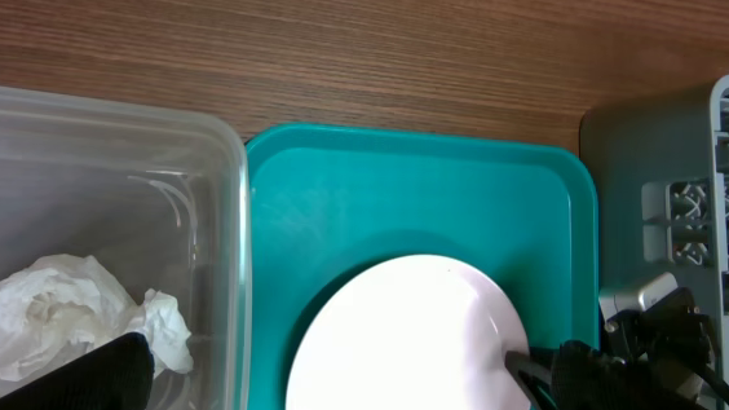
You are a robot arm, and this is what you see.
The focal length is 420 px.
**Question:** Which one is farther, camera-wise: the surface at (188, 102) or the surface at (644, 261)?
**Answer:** I think the surface at (644, 261).

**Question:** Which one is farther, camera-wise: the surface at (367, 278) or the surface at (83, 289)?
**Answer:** I think the surface at (367, 278).

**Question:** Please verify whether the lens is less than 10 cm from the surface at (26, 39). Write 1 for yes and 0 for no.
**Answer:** 0

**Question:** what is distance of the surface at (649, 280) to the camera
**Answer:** Maybe 24.6 cm.

